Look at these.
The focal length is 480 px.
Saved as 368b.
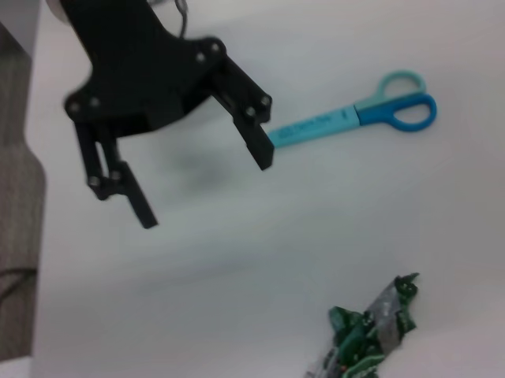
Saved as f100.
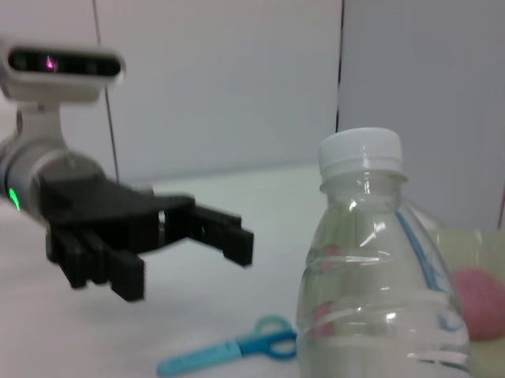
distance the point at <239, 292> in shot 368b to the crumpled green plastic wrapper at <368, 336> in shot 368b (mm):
86
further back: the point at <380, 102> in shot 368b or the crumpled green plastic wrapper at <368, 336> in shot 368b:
point at <380, 102> in shot 368b
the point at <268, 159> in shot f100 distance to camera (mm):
875
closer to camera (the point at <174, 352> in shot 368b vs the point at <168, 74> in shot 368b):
point at <168, 74> in shot 368b
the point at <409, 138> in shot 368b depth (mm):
336
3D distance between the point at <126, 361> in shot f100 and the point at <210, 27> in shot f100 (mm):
542
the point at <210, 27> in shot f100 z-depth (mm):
764
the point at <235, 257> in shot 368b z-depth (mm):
317
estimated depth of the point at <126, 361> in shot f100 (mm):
404
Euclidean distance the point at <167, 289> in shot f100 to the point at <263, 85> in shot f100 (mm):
438
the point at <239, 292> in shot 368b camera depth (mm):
305
